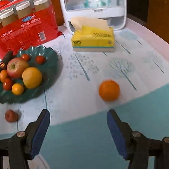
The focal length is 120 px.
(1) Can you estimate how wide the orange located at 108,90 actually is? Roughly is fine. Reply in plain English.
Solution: That'd be about 2 in.
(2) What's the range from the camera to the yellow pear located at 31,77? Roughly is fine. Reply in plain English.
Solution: 10 in, roughly.
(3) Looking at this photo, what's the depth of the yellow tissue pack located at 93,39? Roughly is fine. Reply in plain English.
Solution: 13 in, roughly.
